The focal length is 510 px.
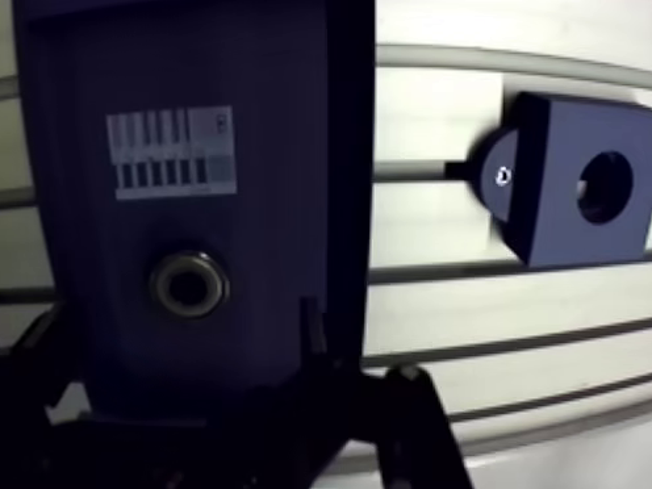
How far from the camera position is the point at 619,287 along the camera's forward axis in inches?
10.28

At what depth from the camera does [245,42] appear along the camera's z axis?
6.93 inches

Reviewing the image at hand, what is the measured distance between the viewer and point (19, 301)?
216 millimetres

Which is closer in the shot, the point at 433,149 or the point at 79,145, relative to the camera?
the point at 79,145

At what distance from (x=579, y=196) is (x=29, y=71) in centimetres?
24.3

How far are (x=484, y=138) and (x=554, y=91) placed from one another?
4.3 centimetres

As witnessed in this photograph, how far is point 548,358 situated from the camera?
27.4 centimetres

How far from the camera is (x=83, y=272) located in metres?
0.197

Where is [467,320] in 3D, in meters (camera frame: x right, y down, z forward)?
(0.073, 0.038, 0.252)

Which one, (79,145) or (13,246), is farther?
(13,246)

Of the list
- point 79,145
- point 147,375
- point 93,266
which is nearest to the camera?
point 79,145

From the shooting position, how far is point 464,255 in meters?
0.234

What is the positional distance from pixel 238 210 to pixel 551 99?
0.454 ft

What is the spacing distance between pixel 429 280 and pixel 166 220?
0.125 meters

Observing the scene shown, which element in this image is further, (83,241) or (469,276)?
(469,276)

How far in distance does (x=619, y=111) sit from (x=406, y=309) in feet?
0.457

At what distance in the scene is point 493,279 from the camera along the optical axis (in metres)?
0.244

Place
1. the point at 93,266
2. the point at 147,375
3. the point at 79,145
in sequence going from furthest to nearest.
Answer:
1. the point at 147,375
2. the point at 93,266
3. the point at 79,145

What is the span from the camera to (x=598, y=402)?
0.302 metres

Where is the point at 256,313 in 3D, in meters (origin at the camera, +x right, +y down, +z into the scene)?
(-0.031, 0.031, 0.224)

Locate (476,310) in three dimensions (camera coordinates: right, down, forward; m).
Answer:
(0.078, 0.034, 0.250)

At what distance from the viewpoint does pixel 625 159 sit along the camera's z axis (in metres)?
0.200

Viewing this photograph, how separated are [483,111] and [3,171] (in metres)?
0.211
